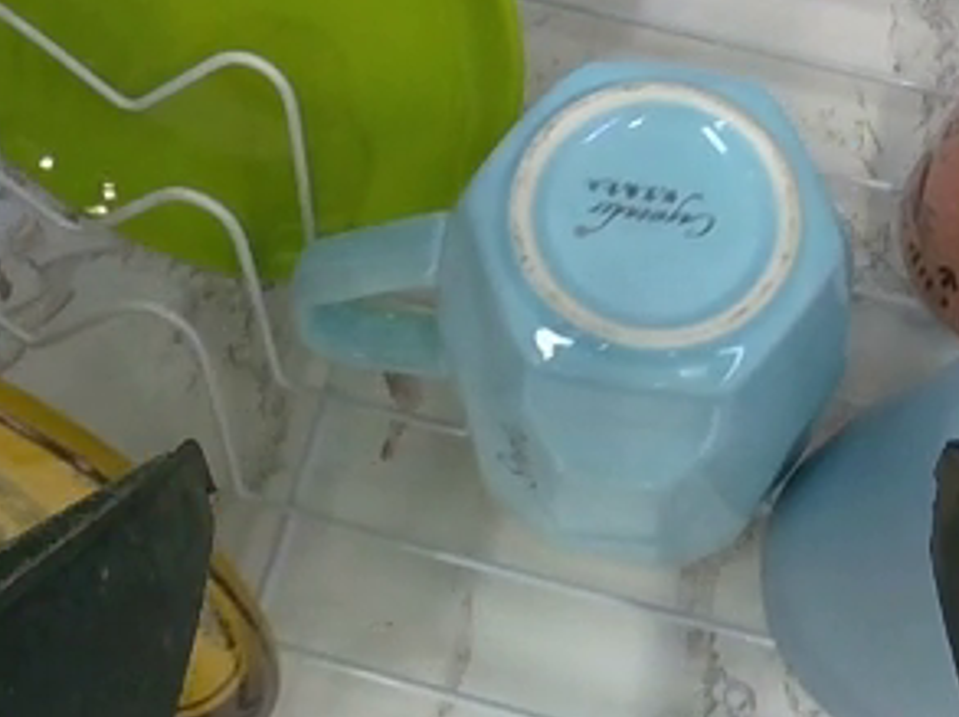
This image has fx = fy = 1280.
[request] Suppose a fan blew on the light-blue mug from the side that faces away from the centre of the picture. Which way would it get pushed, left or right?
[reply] left
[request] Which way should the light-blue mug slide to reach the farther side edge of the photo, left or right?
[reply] left
